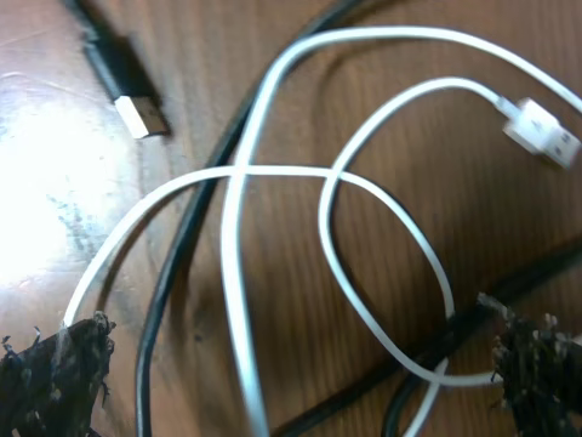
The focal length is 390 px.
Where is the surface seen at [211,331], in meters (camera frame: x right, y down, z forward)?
(-0.028, 0.040, 0.138)

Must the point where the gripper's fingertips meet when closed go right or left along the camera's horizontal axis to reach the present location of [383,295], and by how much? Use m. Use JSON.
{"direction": "right", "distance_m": 0.033}

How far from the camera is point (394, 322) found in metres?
0.144

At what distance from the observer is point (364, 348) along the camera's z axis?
0.144 metres

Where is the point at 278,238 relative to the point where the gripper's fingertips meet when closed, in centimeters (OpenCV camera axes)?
(-0.5, -2.7, 4.2)

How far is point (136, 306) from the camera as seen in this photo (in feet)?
0.443

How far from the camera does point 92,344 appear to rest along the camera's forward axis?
91 mm

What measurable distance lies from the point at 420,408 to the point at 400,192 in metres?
0.082

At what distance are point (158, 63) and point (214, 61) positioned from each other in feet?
0.059

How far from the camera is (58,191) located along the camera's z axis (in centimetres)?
12.9

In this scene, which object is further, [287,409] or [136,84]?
[287,409]

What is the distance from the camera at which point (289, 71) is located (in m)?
0.131

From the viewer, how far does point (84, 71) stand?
0.411ft

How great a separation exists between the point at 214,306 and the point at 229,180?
1.74 inches

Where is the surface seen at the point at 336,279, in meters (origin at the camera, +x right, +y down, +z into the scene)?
(0.016, 0.022, 0.139)

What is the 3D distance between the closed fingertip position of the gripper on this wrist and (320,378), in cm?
5.5

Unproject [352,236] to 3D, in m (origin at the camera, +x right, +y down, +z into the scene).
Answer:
(0.022, 0.006, 0.139)

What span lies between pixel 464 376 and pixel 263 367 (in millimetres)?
77

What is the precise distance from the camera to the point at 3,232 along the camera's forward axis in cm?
12.9

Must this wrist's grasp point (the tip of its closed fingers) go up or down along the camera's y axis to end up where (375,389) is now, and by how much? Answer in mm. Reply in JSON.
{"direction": "down", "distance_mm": 29}

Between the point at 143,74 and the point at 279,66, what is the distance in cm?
4.4

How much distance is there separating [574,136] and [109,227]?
0.169 meters

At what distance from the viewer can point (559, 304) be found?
14.9cm

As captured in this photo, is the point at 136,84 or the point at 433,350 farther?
the point at 433,350
